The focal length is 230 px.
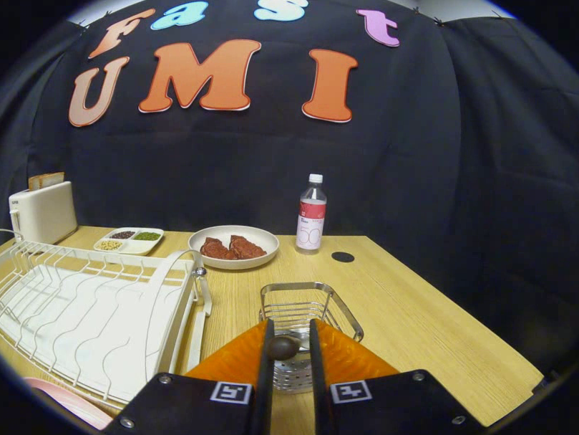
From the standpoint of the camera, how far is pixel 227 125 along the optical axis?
0.55 meters

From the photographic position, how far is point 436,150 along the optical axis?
2.094 ft

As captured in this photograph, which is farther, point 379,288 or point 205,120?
point 205,120

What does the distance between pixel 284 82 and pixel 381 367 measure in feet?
2.23

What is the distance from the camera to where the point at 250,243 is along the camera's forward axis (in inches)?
18.41

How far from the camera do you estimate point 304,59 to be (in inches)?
20.73

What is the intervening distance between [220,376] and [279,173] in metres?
0.57

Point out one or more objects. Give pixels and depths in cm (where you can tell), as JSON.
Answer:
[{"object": "white toaster", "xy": [42, 212]}, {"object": "water bottle", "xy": [311, 214]}, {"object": "spoon", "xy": [282, 347], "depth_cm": 10.0}, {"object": "pink plate", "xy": [69, 400]}, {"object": "white dish rack", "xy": [90, 304]}, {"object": "wire basket", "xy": [342, 312]}]

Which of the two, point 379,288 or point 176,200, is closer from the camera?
point 379,288

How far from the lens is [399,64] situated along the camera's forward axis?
56.0cm

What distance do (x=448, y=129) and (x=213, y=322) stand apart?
35.46 inches

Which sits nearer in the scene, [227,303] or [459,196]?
[227,303]

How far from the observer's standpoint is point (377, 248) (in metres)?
0.53

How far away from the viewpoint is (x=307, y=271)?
39.8 centimetres

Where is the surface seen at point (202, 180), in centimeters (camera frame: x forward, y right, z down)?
(57.7, -22.7, -11.3)

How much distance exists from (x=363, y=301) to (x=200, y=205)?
0.48 metres

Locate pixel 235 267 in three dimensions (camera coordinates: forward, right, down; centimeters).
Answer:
(37.1, -8.8, 9.4)

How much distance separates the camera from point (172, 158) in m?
0.55
